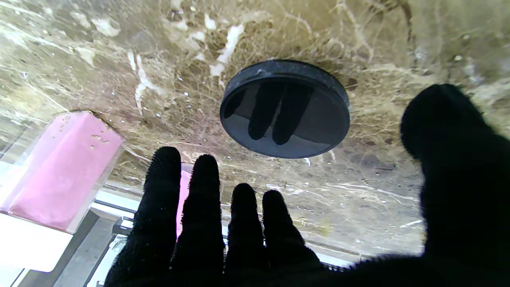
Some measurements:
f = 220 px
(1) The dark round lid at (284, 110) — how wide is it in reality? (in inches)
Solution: Around 3.2 inches across.
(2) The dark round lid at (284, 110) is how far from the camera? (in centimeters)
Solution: 14.0 centimeters or so.
